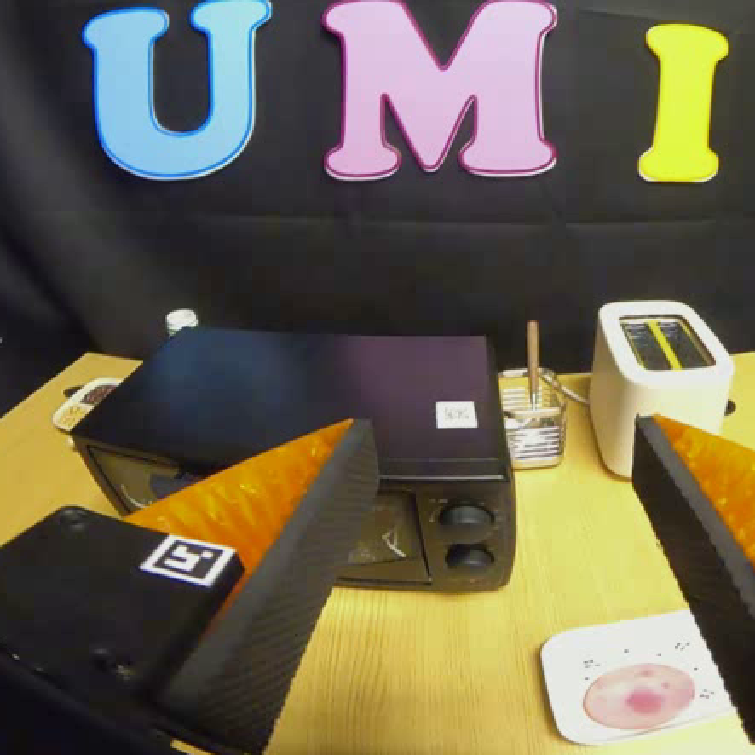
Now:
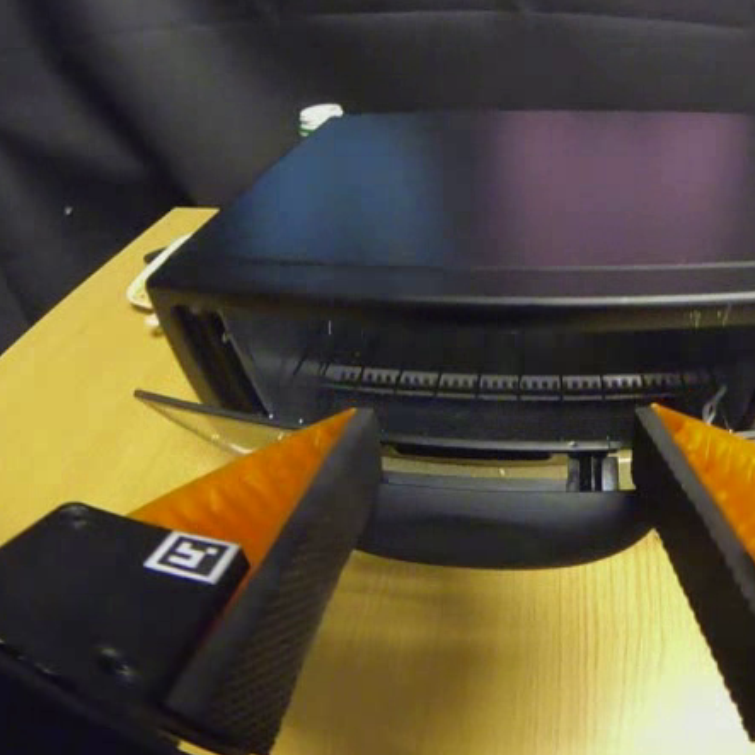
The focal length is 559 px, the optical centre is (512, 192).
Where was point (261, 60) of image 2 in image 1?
[150, 246]
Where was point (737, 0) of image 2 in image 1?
[539, 199]
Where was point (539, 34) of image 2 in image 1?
[364, 236]
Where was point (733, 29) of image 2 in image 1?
[535, 226]
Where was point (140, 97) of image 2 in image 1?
[56, 264]
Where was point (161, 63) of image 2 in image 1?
[71, 239]
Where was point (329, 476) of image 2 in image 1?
on the gripper
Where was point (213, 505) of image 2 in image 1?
on the gripper
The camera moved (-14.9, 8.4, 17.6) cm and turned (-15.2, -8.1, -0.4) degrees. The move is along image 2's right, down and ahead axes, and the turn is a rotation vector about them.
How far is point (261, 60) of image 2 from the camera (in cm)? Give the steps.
In image 1: (150, 246)
Lens distortion: too large to triangulate
Depth ≈ 69.8 cm
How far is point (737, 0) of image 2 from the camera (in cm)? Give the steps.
In image 1: (539, 199)
Lens distortion: too large to triangulate
Depth ≈ 71.0 cm
